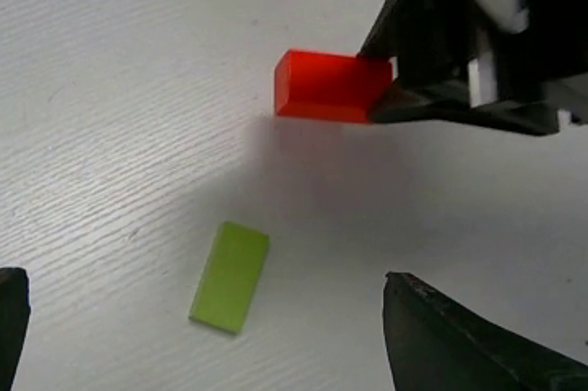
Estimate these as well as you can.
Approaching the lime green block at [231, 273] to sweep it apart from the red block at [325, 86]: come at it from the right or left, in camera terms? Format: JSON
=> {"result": "right"}
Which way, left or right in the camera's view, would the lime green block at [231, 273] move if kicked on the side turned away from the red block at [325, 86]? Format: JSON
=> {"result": "right"}
